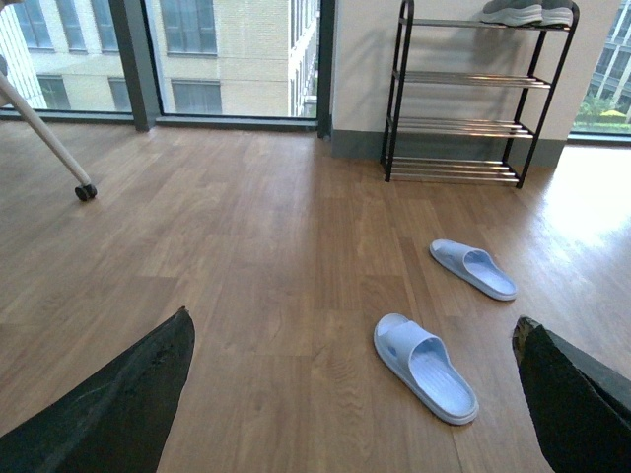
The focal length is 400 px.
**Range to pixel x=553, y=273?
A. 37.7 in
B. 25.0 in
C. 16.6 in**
A.

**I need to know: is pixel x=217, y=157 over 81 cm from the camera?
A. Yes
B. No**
A.

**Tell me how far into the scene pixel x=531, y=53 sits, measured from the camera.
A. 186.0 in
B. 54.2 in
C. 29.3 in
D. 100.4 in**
B.

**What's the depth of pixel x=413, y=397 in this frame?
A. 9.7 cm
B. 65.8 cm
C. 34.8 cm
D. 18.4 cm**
B.

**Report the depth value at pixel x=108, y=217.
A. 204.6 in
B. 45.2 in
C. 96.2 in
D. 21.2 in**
B.

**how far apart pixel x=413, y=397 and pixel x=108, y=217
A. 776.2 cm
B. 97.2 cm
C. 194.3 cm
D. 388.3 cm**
B.

